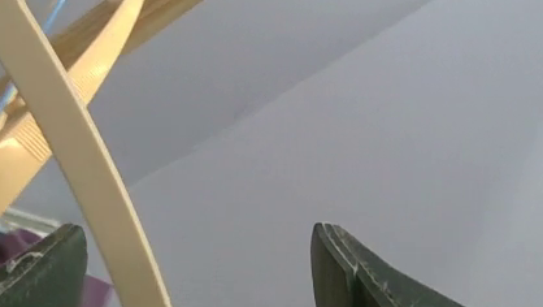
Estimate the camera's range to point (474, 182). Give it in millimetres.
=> 843
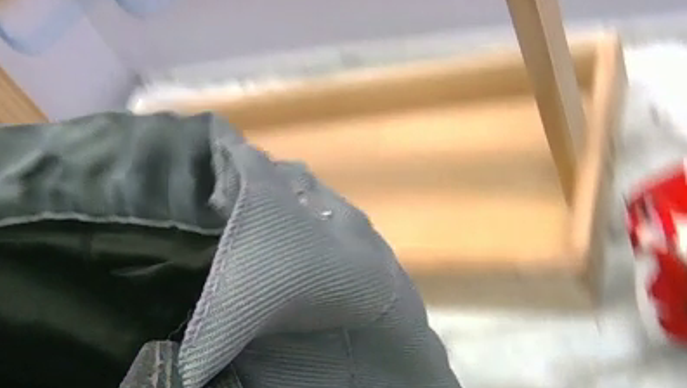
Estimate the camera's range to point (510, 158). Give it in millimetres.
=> 676
